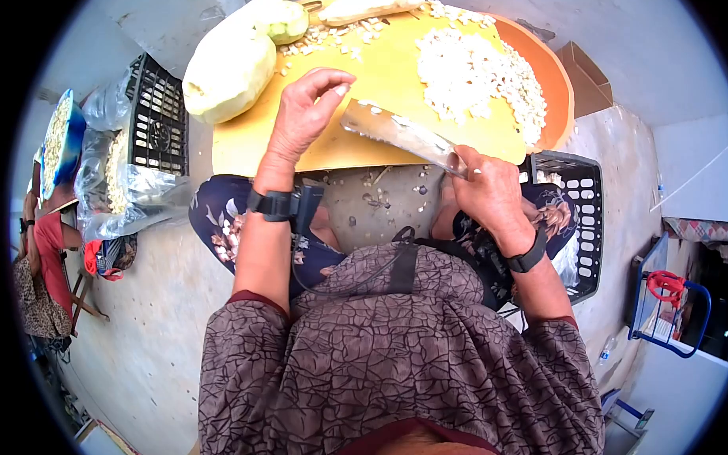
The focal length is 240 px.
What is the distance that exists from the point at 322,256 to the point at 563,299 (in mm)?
373

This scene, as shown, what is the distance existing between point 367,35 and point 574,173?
0.817 metres

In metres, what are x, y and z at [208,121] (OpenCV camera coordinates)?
(-0.242, -0.161, 0.292)

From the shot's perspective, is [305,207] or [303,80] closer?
[303,80]

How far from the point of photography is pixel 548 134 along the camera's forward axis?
0.630 meters

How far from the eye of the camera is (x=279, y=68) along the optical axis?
0.351 m

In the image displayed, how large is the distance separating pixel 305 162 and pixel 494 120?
360 mm

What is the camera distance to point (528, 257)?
9.28 inches

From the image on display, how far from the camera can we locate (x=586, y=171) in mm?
561

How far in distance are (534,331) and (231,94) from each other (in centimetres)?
50.8

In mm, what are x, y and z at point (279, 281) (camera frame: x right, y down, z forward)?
(-109, 68, 292)

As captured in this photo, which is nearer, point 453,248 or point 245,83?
point 245,83

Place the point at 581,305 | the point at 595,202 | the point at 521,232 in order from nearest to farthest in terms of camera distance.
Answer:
the point at 521,232, the point at 595,202, the point at 581,305

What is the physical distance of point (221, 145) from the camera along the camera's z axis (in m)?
0.358

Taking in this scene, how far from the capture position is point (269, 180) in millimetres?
259

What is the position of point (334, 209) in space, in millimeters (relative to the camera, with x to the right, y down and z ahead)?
(-82, -49, 678)

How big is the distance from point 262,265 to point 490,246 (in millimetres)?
292

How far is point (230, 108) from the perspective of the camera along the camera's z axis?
0.281m

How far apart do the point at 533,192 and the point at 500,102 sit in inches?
8.08

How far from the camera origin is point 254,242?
0.265m

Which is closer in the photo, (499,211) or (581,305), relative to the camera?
(499,211)

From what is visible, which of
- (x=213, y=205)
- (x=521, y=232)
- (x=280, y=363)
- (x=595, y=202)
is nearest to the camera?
(x=280, y=363)

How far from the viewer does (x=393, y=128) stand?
307mm
